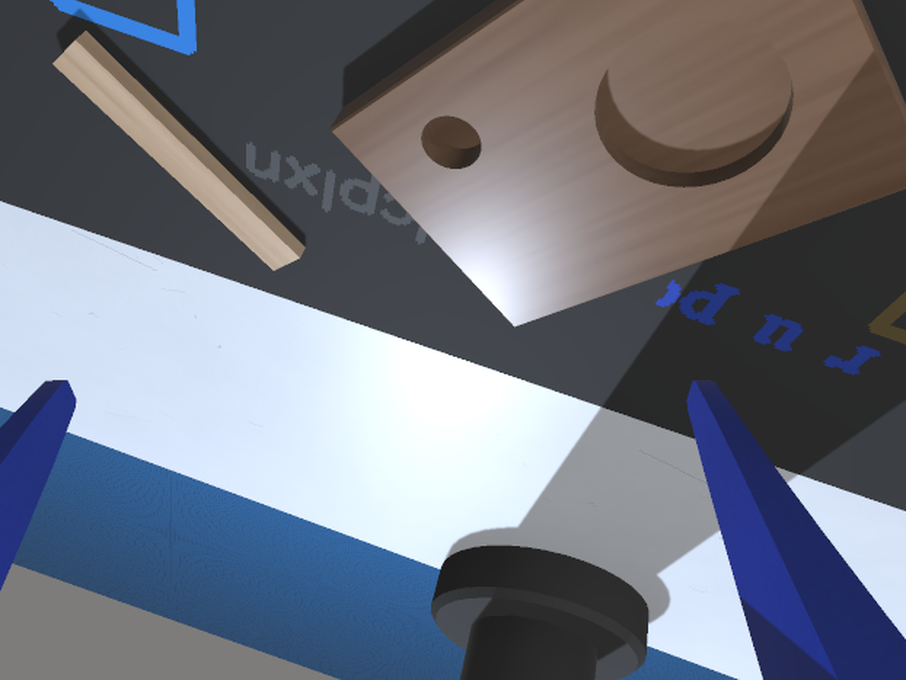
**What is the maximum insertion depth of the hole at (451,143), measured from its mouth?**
0.7 cm.

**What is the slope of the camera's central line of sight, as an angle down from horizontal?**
39 degrees.

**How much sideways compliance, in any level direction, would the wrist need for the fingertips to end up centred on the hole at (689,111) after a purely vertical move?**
4.9 cm.

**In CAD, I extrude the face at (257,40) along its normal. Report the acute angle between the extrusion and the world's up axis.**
0 degrees.

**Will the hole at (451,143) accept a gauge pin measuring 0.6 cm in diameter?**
Yes.

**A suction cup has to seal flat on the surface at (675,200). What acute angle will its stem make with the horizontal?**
90 degrees.

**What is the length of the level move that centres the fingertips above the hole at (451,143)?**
1.2 cm.

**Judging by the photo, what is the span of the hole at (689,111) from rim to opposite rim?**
3.3 cm.

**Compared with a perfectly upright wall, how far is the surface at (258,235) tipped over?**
90 degrees.

